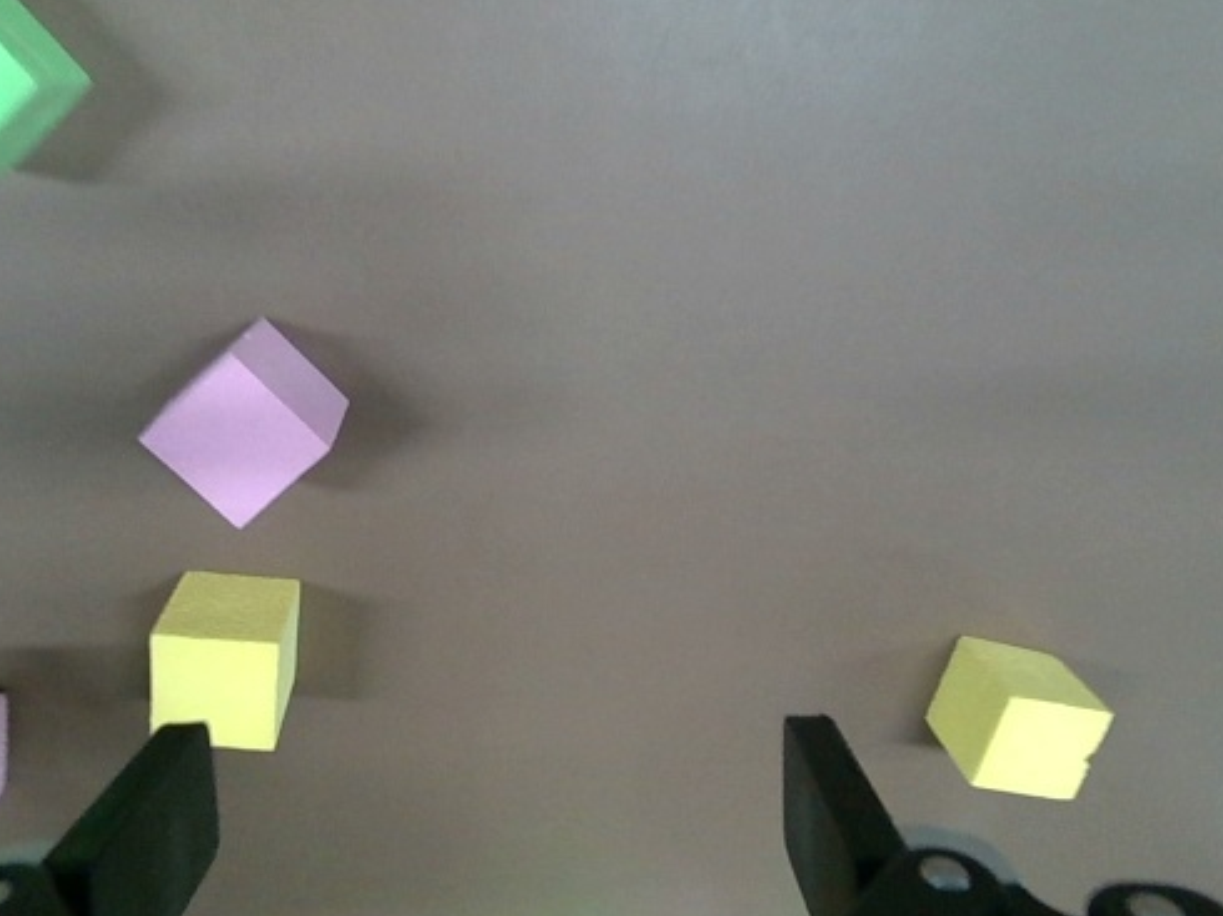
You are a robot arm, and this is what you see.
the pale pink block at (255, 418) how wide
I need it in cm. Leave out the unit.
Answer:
8.1
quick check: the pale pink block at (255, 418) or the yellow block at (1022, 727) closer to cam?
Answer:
pale pink block
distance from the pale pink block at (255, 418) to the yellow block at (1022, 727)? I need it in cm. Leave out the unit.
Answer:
42.4
